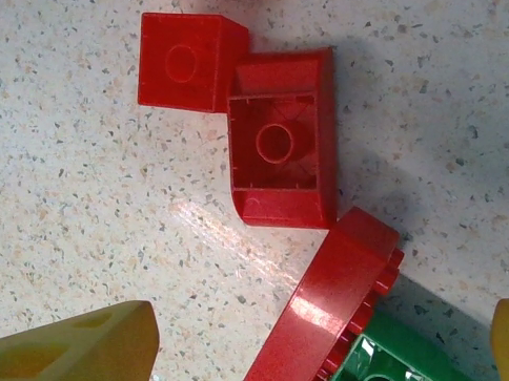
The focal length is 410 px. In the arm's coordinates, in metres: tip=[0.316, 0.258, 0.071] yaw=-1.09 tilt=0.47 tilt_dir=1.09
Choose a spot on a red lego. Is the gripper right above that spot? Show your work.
Red lego: pixel (326, 322)
Where the gripper would land: (350, 279)
Offset right in the picture: about -0.007 m
Offset up in the picture: about -0.014 m
Picture right, in the arm's axes = (cos(yaw), sin(yaw)) = (cos(-1.09), sin(-1.09)) = (0.462, -0.887)
Picture up, in the arm's axes = (-sin(yaw), cos(yaw)) = (0.887, 0.462)
Move = offset right * picture right + offset up * picture up = -0.007 * (0.462, -0.887) + (-0.014) * (0.887, 0.462) = (-0.016, 0.000) m
Goal = tip + move = (0.316, 0.258) + (-0.016, 0.000) = (0.300, 0.258) m
Length of the move = sqrt((-0.016)^2 + 0.000^2) = 0.016 m
Lined up (within 0.02 m)? 0.016 < 0.02, so yes
